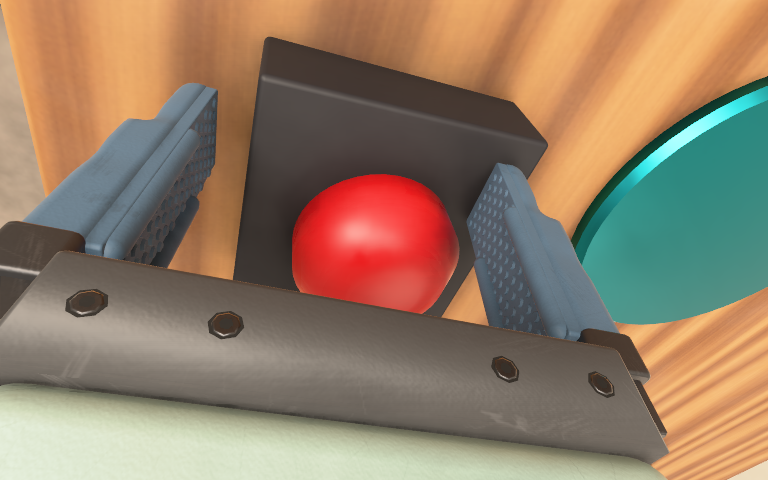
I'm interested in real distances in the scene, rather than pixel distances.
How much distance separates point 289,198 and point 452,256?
61mm

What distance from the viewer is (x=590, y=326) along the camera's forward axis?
0.10 meters

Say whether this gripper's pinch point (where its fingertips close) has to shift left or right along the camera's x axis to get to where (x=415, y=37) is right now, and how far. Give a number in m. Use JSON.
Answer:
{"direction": "right", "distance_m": 0.021}

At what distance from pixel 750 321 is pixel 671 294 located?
0.418ft

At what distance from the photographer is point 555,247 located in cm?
11.8

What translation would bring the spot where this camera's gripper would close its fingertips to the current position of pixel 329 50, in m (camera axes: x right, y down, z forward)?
(-0.010, -0.040, 0.000)

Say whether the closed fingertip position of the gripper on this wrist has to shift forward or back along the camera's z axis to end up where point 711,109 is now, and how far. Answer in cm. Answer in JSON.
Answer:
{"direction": "forward", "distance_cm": 3.7}

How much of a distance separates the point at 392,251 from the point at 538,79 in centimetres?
9.6

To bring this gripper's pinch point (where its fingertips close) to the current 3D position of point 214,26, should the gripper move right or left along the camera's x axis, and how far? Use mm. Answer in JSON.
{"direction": "left", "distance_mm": 46}

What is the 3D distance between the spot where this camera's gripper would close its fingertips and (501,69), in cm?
6.9

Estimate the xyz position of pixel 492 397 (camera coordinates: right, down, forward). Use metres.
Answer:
(0.016, 0.023, 0.063)

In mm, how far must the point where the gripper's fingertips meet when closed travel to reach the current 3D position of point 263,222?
40

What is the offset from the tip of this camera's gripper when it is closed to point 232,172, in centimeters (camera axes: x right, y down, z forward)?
(-5.4, -0.1, 2.7)

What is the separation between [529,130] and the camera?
0.15m

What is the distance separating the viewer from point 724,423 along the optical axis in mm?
503

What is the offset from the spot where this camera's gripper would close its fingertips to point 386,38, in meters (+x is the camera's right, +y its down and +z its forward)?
(0.011, -0.044, 0.000)

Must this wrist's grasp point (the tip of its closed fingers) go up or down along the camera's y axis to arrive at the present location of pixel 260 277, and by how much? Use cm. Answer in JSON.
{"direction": "down", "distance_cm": 4.3}

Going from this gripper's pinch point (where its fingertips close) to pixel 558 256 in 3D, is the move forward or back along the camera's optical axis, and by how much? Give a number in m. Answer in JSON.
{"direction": "back", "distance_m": 0.036}

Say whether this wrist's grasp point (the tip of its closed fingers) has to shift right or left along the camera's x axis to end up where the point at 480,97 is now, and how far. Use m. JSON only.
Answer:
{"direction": "right", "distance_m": 0.047}

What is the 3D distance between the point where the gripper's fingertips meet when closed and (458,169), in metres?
0.04
